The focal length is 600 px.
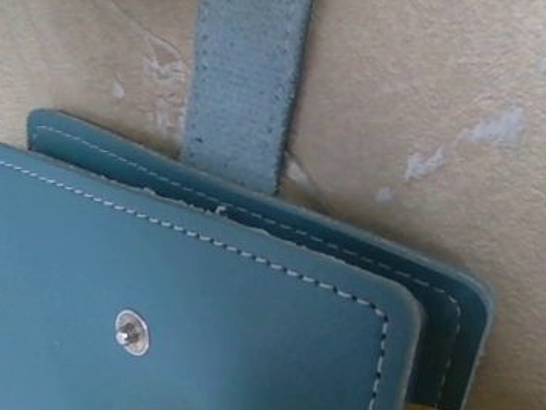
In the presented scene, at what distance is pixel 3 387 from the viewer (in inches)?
5.48

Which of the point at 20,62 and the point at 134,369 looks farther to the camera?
the point at 20,62

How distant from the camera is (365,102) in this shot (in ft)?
0.311

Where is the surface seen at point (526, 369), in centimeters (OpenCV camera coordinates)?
(3.8, 2.5, 8.9)

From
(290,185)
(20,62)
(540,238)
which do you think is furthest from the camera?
(20,62)

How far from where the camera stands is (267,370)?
0.090 metres

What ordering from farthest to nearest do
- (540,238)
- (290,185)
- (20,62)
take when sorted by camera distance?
(20,62)
(290,185)
(540,238)

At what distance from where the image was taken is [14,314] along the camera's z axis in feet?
0.431

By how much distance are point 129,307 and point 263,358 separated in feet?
0.098

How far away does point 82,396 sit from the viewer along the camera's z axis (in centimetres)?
12.1

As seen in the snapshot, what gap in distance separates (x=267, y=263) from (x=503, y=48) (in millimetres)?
45

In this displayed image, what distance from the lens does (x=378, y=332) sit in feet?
0.255

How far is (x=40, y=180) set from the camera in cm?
11.8

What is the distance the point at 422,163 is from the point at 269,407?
0.044 metres

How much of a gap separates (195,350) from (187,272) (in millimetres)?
13

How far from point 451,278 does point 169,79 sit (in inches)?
2.54

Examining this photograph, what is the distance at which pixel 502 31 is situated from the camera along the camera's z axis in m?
0.082

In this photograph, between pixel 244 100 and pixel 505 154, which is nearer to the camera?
pixel 505 154

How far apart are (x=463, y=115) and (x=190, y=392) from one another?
2.46 inches

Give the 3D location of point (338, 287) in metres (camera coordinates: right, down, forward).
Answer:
(0.009, 0.011, 0.080)

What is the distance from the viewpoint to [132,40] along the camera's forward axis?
0.118 metres

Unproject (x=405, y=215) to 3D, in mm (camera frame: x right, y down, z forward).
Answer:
(21, 2, 95)
